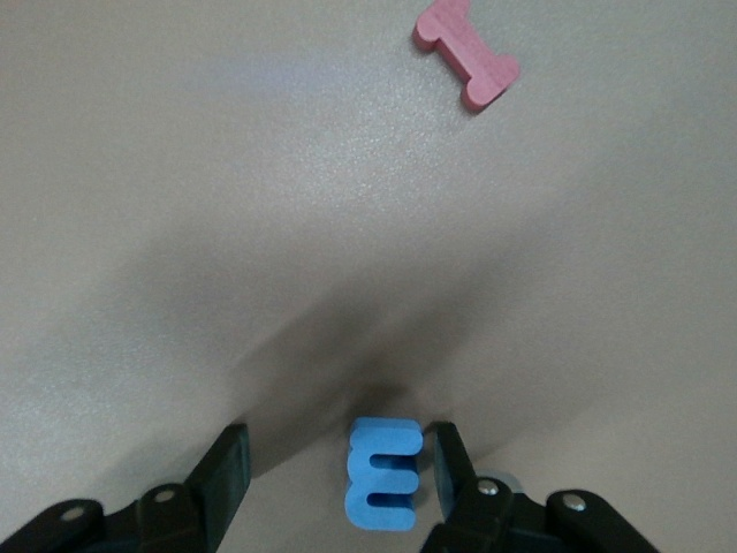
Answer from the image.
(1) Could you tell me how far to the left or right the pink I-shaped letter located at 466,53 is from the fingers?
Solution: Right 3.8 centimetres
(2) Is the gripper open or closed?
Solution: The gripper is open.
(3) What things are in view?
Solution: Pink letter, blue letter, black gripper fingers
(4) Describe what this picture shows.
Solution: A black two-fingered gripper is above a plain pale surface, with a blue letter-shaped piece near its fingers and a pink I-shaped piece at the top edge.
